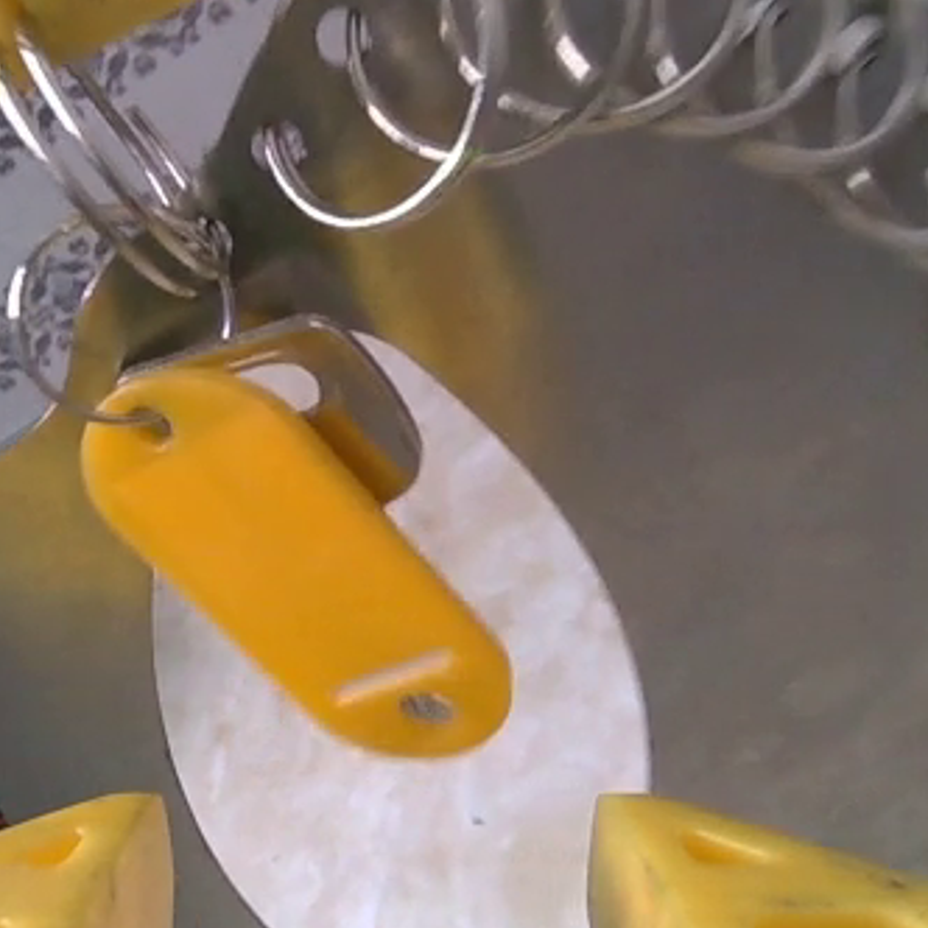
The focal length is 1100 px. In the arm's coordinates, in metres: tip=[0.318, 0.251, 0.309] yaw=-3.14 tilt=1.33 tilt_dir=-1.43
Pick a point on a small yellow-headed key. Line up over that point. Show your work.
Small yellow-headed key: pixel (236, 498)
Going straight down, the gripper lands: below the image
Offset right in the image ≈ 0.002 m
Offset up in the image ≈ 0.018 m
Image right, in the arm's axes = (cos(yaw), sin(yaw)) = (cos(-3.14), sin(-3.14)) = (-1.000, -0.002)
Image up, in the arm's axes = (-sin(yaw), cos(yaw)) = (0.002, -1.000)
Move = offset right * image right + offset up * image up = 0.002 * (-1.000, -0.002) + 0.018 * (0.002, -1.000) = (-0.002, -0.018) m
New position = tip + move = (0.318, 0.251) + (-0.002, -0.018) = (0.316, 0.233) m
Length of the move = sqrt((-0.002)^2 + (-0.018)^2) = 0.018 m
Lined up before moving (within 0.02 m)? 0.018 < 0.02, so yes
